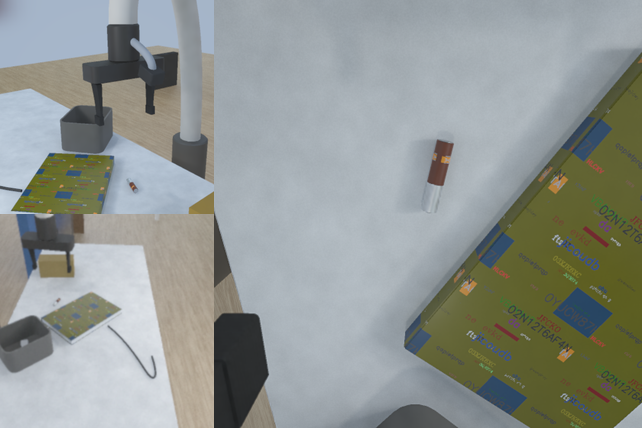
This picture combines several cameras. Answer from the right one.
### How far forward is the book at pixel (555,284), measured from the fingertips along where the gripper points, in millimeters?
127mm

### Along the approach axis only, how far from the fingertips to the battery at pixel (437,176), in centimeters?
13.8cm

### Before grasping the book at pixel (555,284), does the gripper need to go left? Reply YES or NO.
NO

